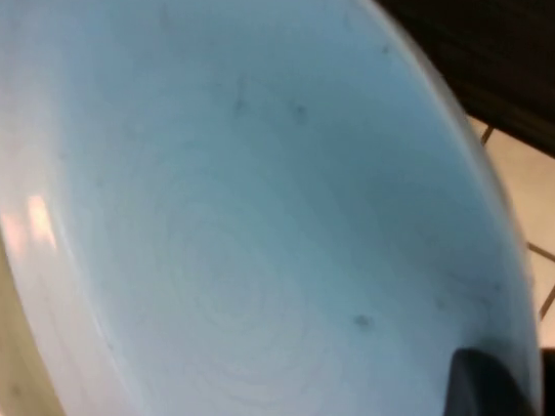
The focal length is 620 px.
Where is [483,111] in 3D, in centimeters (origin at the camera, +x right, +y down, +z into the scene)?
(7.8, -3.7, 23.8)

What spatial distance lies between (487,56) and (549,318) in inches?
3.96

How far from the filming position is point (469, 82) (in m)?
0.239

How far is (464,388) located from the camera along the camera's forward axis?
102mm

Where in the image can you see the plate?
(237, 225)

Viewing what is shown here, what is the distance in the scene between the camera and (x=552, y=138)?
236mm

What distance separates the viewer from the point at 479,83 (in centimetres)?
23.9

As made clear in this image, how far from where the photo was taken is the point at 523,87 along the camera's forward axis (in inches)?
9.32

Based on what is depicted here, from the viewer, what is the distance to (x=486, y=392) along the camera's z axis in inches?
3.78

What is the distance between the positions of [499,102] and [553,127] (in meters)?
0.022

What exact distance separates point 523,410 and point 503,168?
0.536 feet

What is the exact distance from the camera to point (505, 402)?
0.306ft

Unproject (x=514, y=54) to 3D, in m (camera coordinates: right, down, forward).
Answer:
(0.088, -0.057, 0.237)

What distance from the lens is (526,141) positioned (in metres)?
0.238
